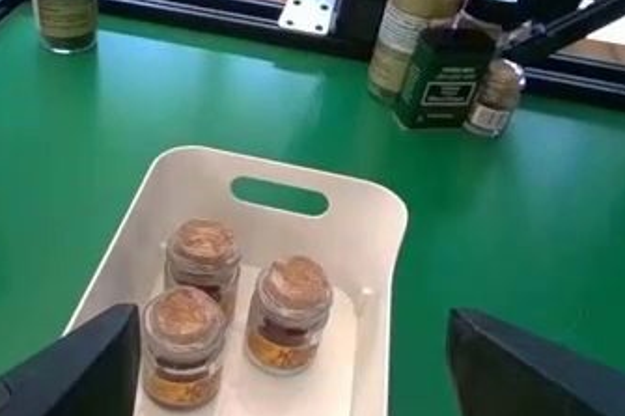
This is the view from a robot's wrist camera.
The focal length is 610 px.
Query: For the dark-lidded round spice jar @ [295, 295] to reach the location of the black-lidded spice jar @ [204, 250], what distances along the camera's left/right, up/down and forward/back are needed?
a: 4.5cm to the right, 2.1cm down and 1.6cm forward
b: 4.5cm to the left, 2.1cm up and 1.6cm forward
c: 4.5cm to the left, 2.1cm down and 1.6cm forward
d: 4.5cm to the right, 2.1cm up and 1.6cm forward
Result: b
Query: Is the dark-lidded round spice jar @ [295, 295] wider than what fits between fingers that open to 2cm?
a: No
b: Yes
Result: b
